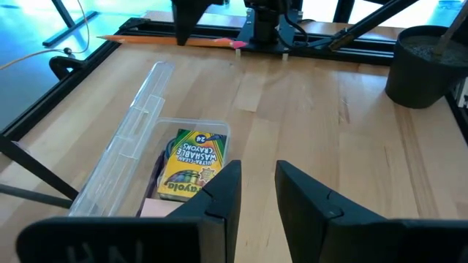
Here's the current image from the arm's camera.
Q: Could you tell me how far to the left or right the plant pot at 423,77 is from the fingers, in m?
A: I'd say 0.275 meters right.
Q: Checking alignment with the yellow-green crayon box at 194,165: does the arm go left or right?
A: Left.
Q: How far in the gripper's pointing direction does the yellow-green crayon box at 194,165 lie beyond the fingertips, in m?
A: 0.176 meters ahead.
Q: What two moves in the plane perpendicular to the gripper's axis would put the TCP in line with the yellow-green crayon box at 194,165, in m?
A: It's 0.065 meters left and 0.087 meters down.
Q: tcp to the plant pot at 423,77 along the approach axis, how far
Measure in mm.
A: 270 millimeters along the approach axis.
